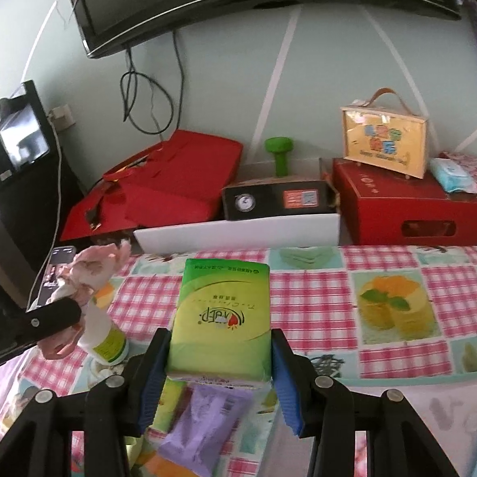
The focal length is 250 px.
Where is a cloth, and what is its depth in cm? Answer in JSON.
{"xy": [90, 266], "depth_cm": 16.0}
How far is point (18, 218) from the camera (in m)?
0.529
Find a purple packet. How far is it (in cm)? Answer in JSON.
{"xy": [207, 424], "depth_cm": 20.5}
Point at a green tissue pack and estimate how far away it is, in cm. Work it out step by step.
Position in the image: (222, 319)
Opposite edges: (175, 315), (270, 325)
Span in the image = √((270 - 175)² + (325 - 315)²) = 96 px
True span ≈ 4.4 cm
Depth = focal length × true span / span in the image = 250 × 4.4 / 96 = 11.5 cm
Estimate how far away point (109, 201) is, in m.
0.586
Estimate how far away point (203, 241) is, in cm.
46.8
